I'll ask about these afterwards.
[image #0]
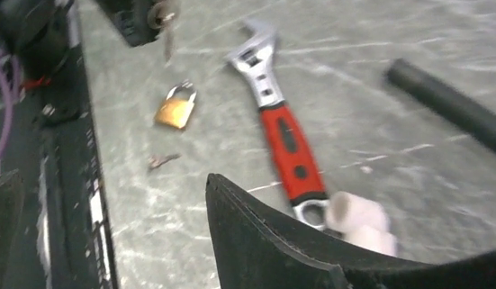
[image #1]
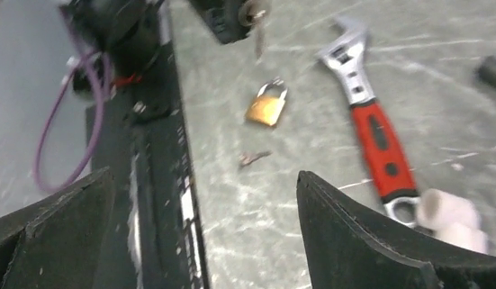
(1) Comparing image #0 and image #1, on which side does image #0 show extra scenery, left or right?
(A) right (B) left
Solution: A
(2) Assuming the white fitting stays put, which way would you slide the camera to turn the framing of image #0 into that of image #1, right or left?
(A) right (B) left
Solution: B
